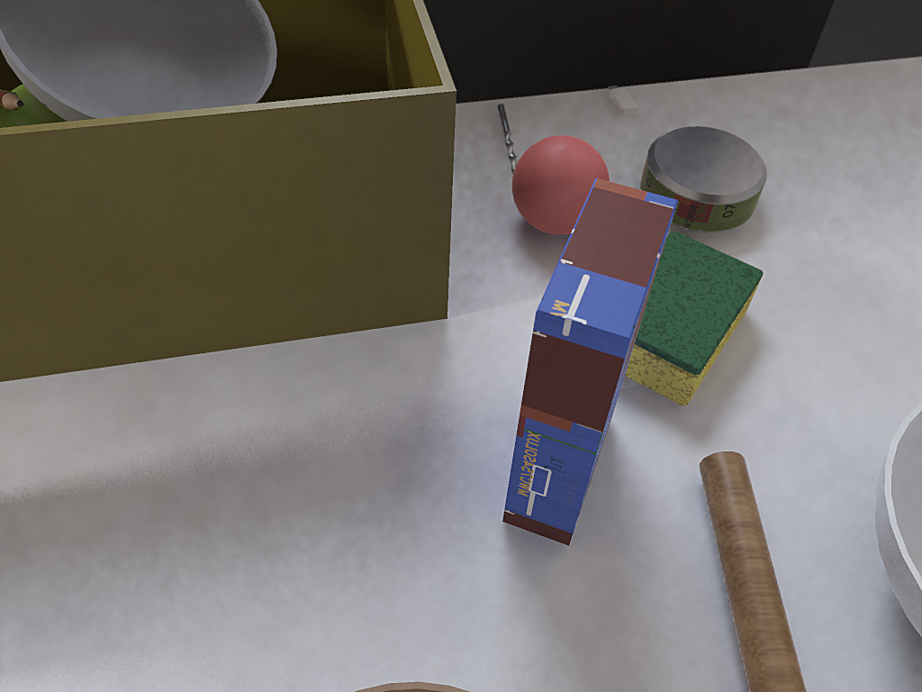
Comparing how far the can at (705, 177) and the sponge at (689, 316) are from the camera, the farther is the can.
Seen from the camera, the spot at (691, 449) lies at a depth of 49.6 cm.
Between the ball at (555, 182) and the spot at (111, 472), the greater distance from the camera belongs to the ball at (555, 182).
Of the spot at (661, 21) and the spot at (63, 40), the one sitting further away is the spot at (661, 21).
The camera is separated from the spot at (192, 275) by 47.6 cm.
The distance between the lens and the spot at (394, 99) is 41.8 cm.
